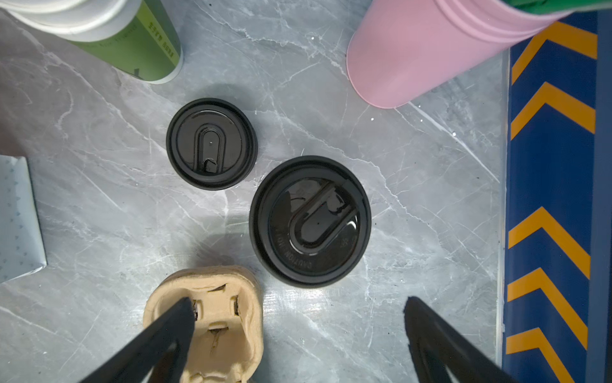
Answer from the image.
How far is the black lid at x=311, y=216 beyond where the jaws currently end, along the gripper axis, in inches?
2.2
